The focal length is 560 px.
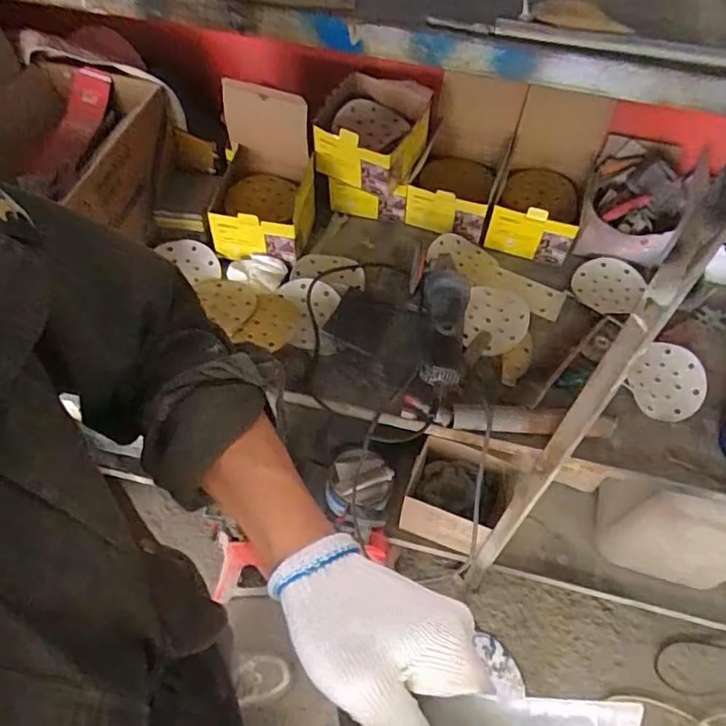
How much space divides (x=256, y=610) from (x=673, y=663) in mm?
973

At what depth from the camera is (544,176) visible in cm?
107.7

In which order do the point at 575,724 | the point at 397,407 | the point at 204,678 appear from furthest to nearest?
1. the point at 397,407
2. the point at 204,678
3. the point at 575,724

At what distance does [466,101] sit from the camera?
1.014 metres

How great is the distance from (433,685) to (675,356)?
2.817 ft

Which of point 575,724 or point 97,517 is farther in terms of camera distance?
point 97,517

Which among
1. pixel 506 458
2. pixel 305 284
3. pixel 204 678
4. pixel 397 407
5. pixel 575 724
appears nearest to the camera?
pixel 575 724

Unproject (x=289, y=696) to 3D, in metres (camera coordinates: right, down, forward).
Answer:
(-0.159, 0.717, 1.201)

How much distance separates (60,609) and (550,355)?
0.799 meters

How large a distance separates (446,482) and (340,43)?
3.302ft

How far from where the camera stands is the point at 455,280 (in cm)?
95.4

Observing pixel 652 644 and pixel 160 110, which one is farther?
pixel 652 644

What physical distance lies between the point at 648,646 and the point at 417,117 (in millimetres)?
1314

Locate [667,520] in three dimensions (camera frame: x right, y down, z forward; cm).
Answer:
(57.1, 29.5, 104.7)

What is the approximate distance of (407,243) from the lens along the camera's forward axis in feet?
3.620

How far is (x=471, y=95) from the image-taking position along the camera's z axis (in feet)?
3.242

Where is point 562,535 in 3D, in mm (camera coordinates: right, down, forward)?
(466, 403, 1306)

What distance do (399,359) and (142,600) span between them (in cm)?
65.0

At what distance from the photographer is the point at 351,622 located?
266 millimetres

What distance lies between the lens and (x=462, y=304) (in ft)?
3.108

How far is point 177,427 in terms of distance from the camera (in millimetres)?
347

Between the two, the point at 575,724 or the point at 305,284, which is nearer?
the point at 575,724

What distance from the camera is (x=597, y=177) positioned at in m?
1.103
